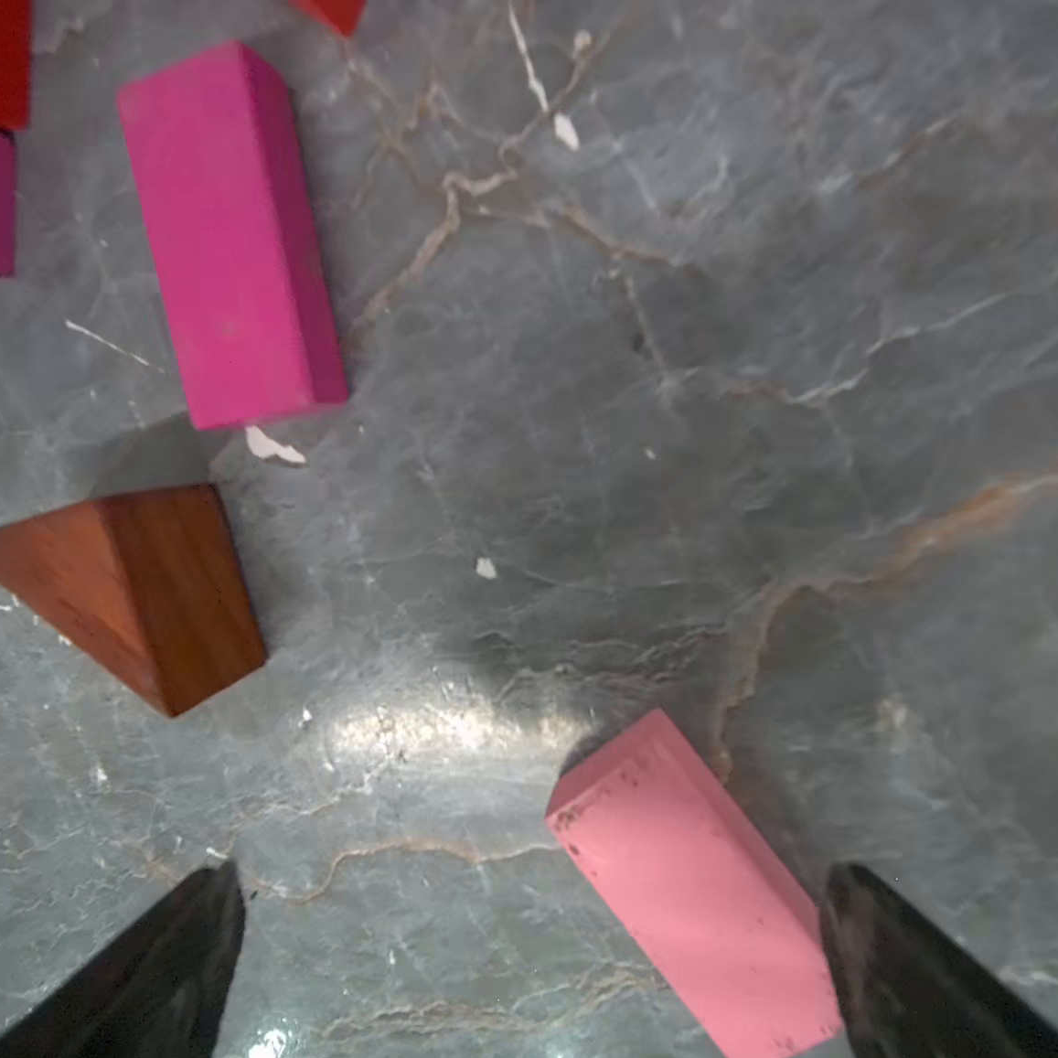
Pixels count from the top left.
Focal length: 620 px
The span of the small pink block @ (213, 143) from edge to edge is 3.1 cm.
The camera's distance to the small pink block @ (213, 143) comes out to 11.2 cm.
